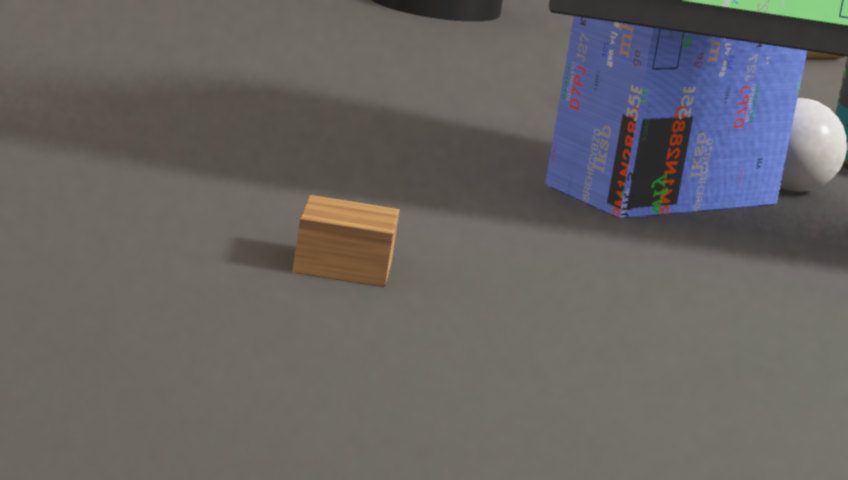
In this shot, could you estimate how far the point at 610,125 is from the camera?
931 mm

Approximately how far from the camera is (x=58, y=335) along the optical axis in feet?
2.34

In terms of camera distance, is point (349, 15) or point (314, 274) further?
point (349, 15)

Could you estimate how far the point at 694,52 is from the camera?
0.93 metres

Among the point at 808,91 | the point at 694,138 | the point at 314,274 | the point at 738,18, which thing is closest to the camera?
the point at 314,274

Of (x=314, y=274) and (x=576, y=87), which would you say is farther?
(x=576, y=87)

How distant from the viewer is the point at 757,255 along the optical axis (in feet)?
2.99

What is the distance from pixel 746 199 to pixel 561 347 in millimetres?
227

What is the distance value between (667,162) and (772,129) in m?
0.06

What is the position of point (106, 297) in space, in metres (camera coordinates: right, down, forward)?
(-0.101, 0.018, 0.753)

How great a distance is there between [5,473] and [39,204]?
0.785ft

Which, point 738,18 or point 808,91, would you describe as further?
point 808,91

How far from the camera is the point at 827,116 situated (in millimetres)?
999

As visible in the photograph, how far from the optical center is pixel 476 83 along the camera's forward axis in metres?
1.12

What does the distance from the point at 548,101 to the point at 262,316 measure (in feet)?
1.25

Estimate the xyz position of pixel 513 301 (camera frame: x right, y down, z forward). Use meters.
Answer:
(0.031, 0.021, 0.811)

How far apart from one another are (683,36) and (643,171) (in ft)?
0.18

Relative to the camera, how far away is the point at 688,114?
36.89 inches

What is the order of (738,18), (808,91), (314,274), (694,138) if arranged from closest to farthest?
(314,274), (738,18), (694,138), (808,91)

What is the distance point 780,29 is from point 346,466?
30.0 centimetres

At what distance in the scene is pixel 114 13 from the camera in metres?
1.15

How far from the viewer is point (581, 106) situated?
3.095 ft

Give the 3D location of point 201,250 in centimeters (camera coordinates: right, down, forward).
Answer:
(-7.7, 0.4, 81.4)
